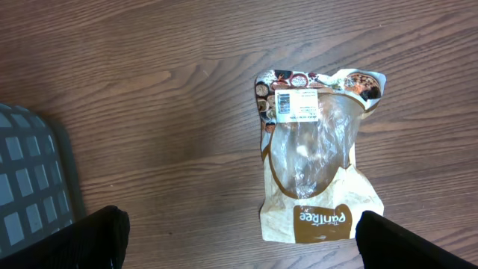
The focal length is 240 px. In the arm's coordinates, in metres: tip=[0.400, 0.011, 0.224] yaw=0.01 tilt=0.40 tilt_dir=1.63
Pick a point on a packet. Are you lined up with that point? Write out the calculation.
Packet: at (314, 105)
Where the gripper would land: (241, 151)
Error right in the picture ≈ 0.084 m
Error up in the picture ≈ 0.058 m
Picture right, in the arm's axes = (cos(yaw), sin(yaw)) = (cos(0.01), sin(0.01)) = (1.000, 0.010)
Picture up, in the arm's axes = (-sin(yaw), cos(yaw)) = (-0.010, 1.000)
Move = error right * picture right + error up * picture up = 0.084 * (1.000, 0.010) + 0.058 * (-0.010, 1.000) = (0.083, 0.059) m
New position = tip + move = (0.400, 0.011) + (0.083, 0.059) = (0.483, 0.070) m
Length of the move = sqrt(0.083^2 + 0.059^2) = 0.102 m
Lined up (within 0.02 m)? 0.102 >= 0.02, so no
